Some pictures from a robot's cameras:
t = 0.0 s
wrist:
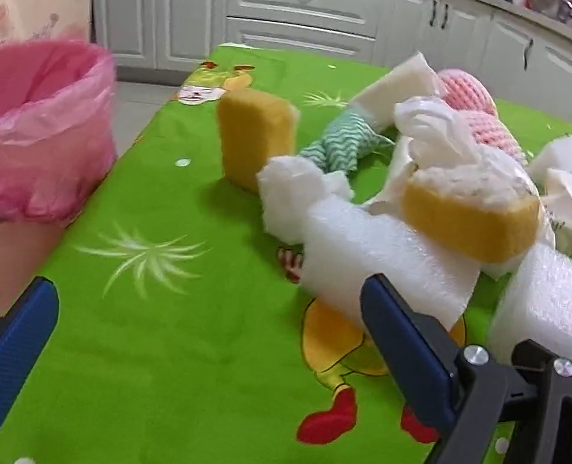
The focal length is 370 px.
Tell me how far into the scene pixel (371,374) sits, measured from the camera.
17.2 cm
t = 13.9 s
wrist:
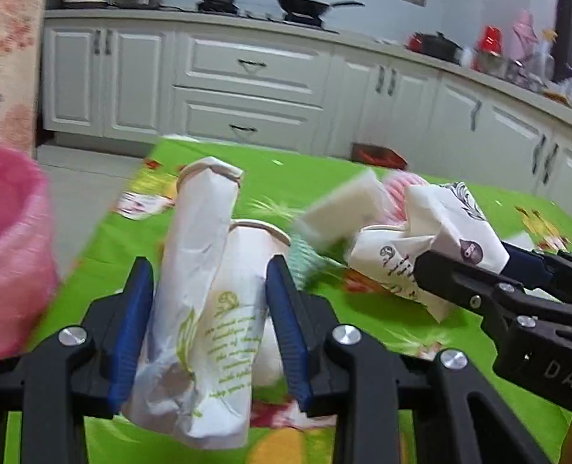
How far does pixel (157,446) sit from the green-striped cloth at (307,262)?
17.4 cm
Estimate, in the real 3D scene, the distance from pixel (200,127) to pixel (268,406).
170.8 cm
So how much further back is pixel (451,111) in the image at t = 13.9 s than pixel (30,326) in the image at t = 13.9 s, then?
134.5 cm
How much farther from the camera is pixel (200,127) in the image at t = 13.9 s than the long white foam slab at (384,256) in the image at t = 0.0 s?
158.3 cm
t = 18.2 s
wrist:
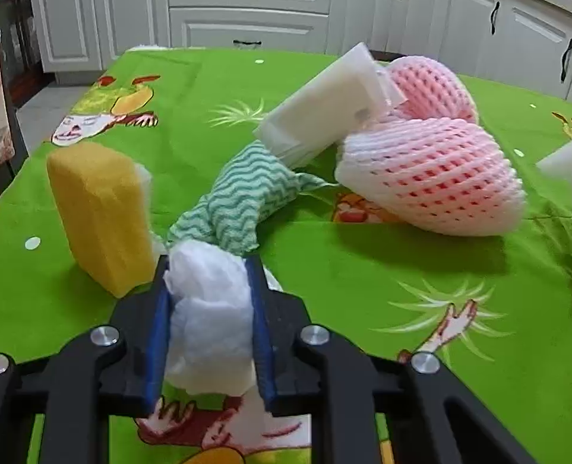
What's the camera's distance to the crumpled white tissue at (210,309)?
9.8 cm
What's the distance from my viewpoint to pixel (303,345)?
8.0 cm
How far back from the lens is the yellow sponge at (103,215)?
13.0 cm
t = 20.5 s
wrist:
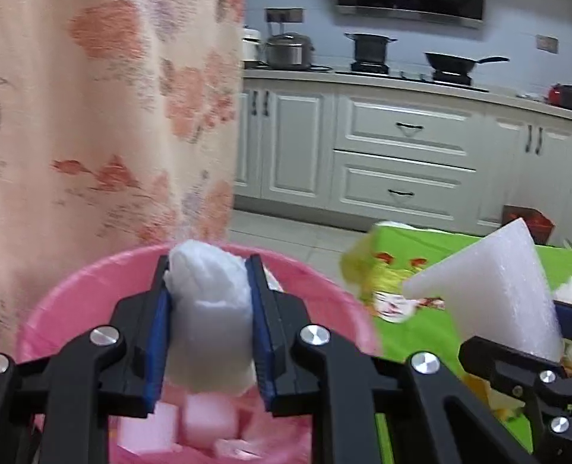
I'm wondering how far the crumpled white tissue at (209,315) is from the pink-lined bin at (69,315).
21.9 cm
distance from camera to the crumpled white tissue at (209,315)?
9.9 cm
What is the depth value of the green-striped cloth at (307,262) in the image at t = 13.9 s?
28.8 cm
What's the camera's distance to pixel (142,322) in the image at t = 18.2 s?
8.3 cm
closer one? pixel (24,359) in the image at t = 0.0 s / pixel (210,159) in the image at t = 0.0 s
Pixel (24,359) in the image at t = 0.0 s
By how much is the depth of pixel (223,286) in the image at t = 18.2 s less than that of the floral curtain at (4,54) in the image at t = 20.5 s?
11.4 cm
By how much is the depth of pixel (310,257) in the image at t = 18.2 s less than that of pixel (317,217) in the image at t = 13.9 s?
13.6 cm
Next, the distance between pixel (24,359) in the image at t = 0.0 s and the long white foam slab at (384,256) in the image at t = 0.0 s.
14.3 cm
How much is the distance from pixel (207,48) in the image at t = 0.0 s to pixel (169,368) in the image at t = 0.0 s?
182.7 cm
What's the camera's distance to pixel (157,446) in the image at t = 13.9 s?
17.2 cm
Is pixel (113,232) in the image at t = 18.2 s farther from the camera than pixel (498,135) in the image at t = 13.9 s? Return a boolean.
False
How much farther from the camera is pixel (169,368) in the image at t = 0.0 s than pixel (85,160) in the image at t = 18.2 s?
2.7 cm
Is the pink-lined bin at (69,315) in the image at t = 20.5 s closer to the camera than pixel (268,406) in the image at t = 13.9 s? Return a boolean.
False
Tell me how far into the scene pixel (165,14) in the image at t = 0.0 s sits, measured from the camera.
153.3 cm
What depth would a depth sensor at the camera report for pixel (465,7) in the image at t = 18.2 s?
125.4 cm
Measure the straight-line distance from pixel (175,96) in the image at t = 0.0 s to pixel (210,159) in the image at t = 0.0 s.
12.9 cm
